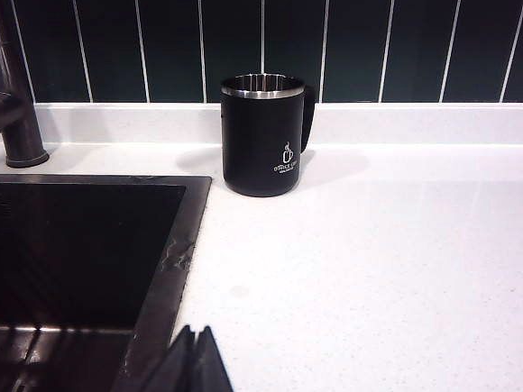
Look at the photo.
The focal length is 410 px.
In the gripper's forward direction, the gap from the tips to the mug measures 29.4 centimeters.
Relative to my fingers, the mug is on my right.
